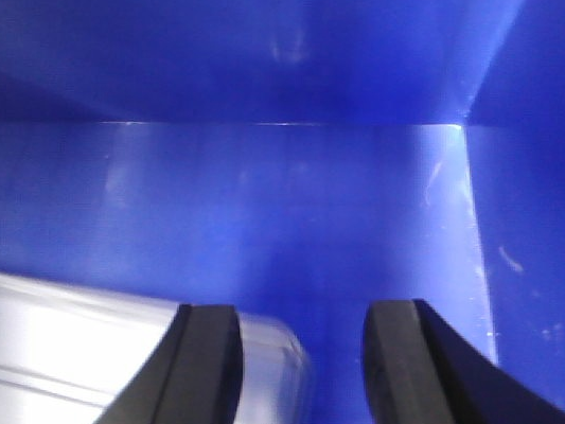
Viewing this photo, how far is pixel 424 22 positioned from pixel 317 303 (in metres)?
0.160

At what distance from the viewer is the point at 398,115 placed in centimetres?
33.2

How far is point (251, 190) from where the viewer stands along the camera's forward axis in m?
0.346

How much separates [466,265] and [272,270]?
0.367ft

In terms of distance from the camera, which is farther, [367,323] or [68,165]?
[68,165]

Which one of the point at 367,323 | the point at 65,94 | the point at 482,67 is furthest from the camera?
the point at 65,94

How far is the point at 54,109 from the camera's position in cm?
36.5

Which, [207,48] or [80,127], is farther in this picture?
[80,127]

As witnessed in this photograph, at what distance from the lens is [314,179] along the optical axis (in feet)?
1.118

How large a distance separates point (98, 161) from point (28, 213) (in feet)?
0.186

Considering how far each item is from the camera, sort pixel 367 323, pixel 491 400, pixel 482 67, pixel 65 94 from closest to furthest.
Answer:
pixel 491 400 → pixel 367 323 → pixel 482 67 → pixel 65 94

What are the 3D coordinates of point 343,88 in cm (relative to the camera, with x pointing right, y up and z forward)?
(3.7, 7.5, 31.2)

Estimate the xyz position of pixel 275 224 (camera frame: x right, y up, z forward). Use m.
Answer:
(-0.005, -0.008, 0.327)

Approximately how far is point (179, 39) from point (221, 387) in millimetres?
238

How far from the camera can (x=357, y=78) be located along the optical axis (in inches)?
11.92

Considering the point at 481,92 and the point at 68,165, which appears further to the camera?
the point at 68,165

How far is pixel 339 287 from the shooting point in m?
0.301

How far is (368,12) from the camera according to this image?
0.832 ft

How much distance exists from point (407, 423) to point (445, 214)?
250 mm

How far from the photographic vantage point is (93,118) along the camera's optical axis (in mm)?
371

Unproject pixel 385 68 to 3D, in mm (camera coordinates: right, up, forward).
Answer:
(58, 81, 292)

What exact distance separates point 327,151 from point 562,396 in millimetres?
200

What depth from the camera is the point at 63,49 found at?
0.304 meters
